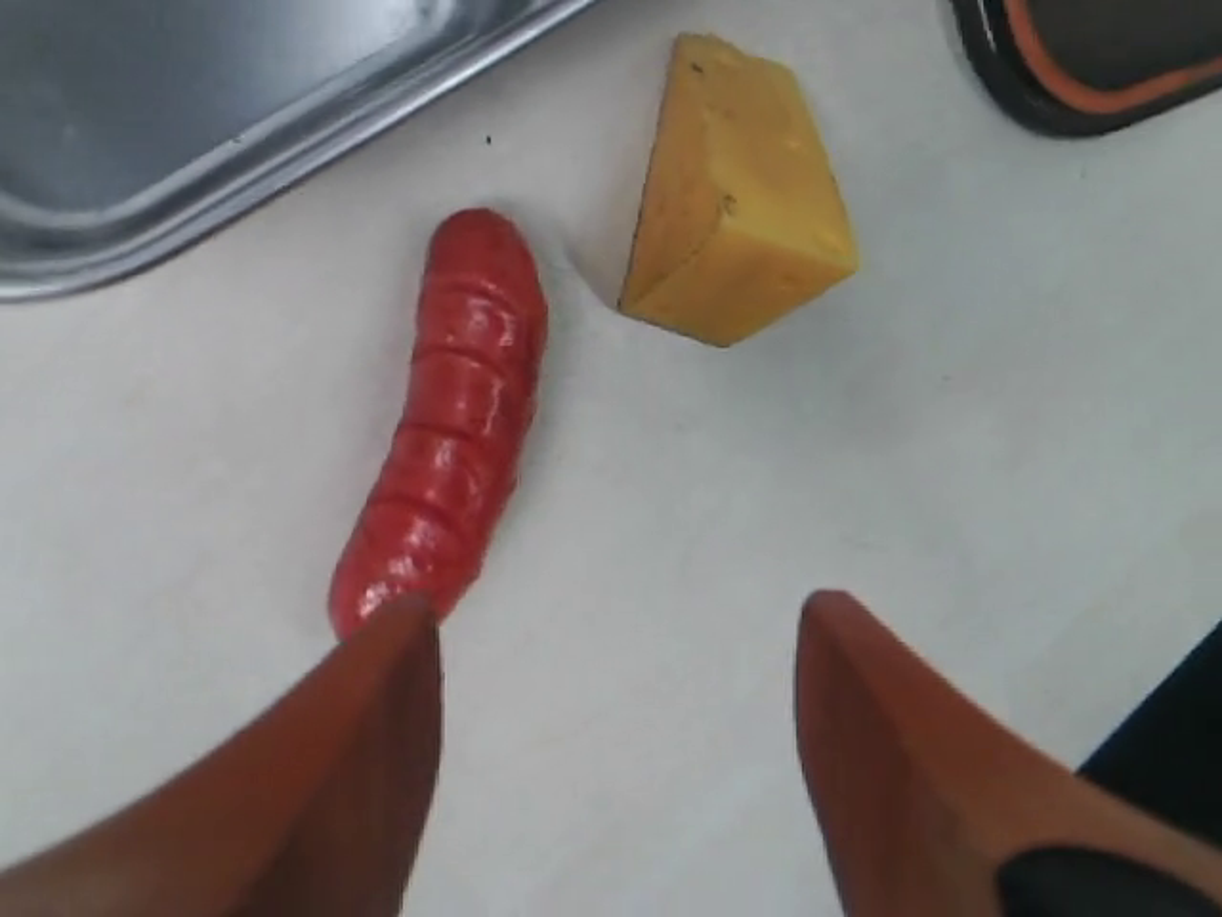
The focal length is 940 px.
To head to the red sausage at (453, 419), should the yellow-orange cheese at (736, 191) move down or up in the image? down
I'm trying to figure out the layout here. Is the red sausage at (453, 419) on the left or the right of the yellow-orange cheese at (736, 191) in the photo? left
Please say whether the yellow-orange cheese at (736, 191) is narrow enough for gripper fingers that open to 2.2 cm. no
